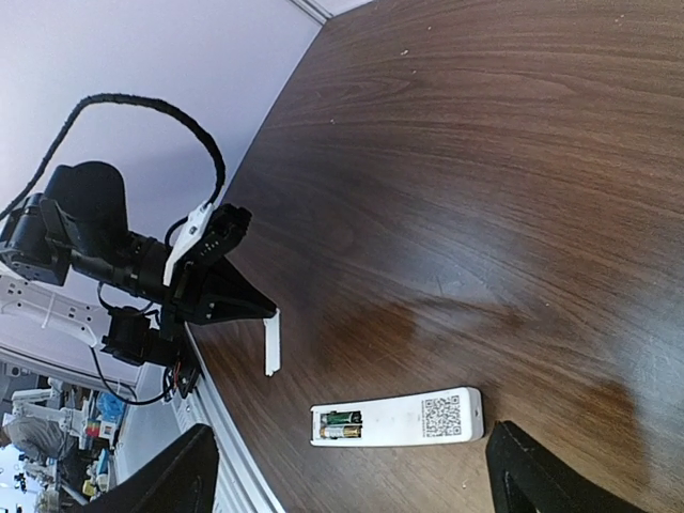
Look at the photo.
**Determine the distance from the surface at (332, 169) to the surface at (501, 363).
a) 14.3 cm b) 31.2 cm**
b) 31.2 cm

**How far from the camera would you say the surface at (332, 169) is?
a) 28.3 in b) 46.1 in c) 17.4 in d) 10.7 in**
c) 17.4 in

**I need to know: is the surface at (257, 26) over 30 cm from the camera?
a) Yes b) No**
a) Yes

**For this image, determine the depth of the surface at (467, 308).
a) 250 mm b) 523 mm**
a) 250 mm

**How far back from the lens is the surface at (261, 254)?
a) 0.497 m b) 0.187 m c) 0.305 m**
a) 0.497 m

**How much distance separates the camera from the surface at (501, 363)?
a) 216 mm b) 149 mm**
a) 216 mm

